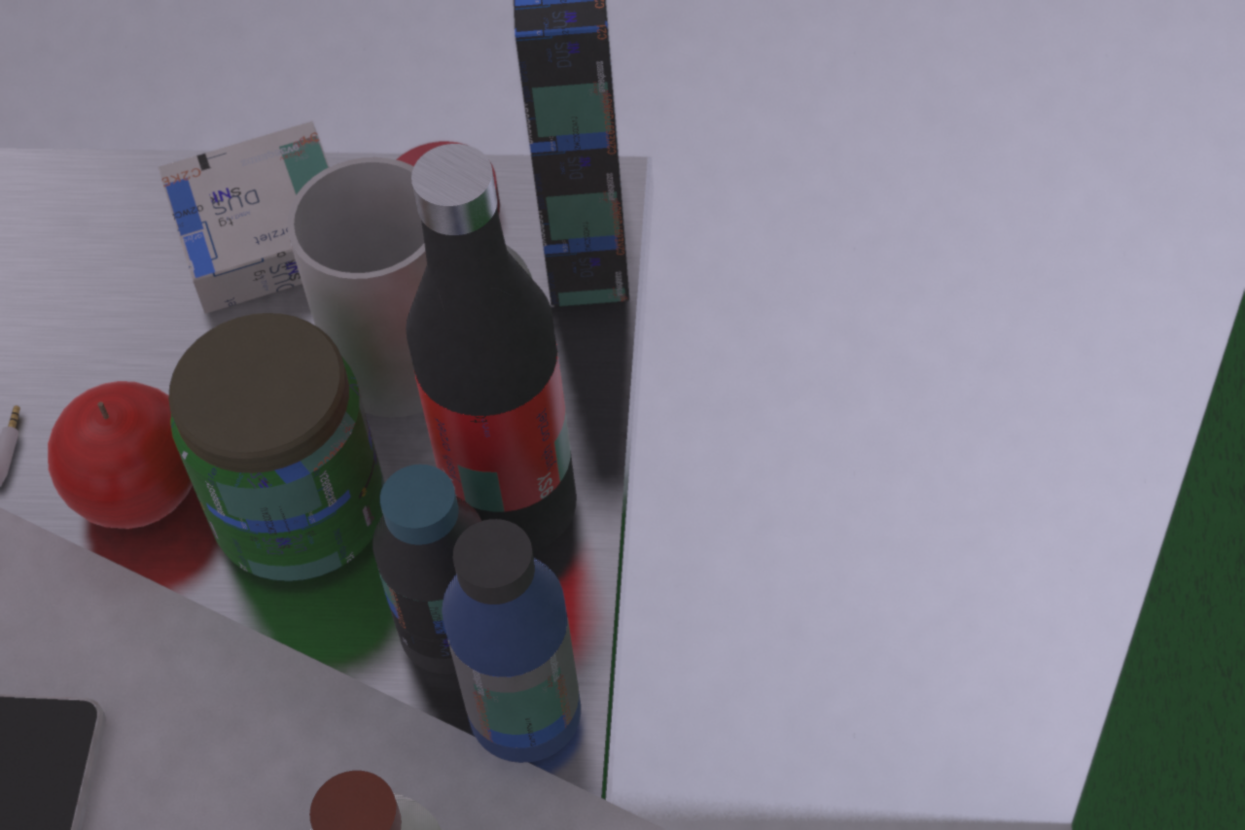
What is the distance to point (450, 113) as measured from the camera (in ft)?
7.433

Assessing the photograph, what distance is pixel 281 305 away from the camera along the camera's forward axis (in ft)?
3.382

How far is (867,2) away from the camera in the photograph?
232.5 cm

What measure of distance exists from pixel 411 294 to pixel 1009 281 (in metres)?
1.277

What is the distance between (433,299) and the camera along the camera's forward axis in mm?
813

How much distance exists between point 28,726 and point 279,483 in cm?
15.7

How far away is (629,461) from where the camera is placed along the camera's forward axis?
3.188ft

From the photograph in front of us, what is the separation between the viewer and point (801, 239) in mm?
2143

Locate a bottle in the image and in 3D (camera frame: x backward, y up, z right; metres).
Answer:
[420, 558], at (-0.840, -0.058, -0.081)

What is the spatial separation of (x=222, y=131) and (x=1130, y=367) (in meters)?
0.996

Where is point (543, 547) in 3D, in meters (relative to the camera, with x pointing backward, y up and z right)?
(-0.945, -0.060, -0.036)

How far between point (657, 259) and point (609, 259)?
115.0 centimetres

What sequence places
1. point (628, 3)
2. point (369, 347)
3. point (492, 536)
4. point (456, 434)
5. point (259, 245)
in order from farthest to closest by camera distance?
point (628, 3), point (259, 245), point (369, 347), point (456, 434), point (492, 536)

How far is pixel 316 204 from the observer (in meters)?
0.942

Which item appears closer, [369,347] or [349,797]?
[349,797]

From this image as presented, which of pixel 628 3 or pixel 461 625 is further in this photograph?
pixel 628 3

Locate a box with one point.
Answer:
(573,147)

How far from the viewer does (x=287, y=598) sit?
3.078 feet

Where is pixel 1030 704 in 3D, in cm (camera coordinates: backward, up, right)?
(-184.1, -25.6, 36.0)
